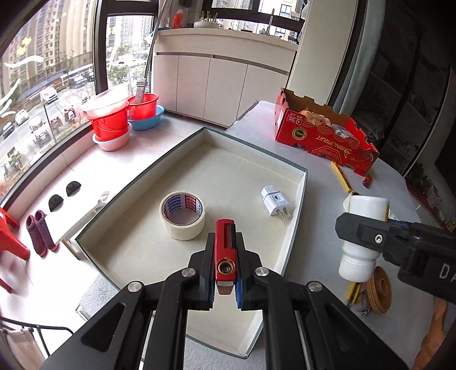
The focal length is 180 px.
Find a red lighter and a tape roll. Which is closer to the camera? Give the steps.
Red lighter: pixel (225, 252), depth ~ 8.1 cm
Tape roll: pixel (176, 201), depth ~ 20.9 cm
Compare the depths: 8.1 < 20.9
Closer: red lighter
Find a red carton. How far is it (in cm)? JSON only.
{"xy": [356, 153], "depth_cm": 34.0}
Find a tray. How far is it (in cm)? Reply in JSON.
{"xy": [227, 171], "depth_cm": 28.7}
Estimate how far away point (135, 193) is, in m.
0.212
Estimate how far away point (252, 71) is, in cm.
96.1
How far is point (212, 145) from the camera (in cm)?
32.9
